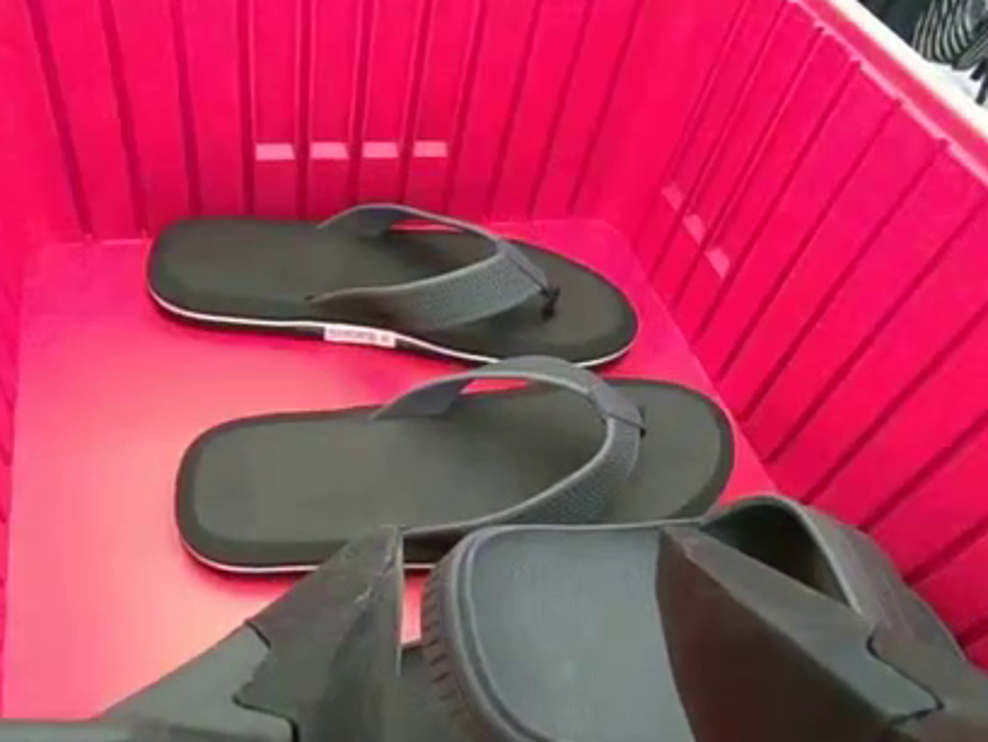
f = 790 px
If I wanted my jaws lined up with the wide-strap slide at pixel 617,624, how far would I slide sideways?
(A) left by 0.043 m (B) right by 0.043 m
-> B
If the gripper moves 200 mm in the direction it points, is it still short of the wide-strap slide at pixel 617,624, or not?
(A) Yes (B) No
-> B
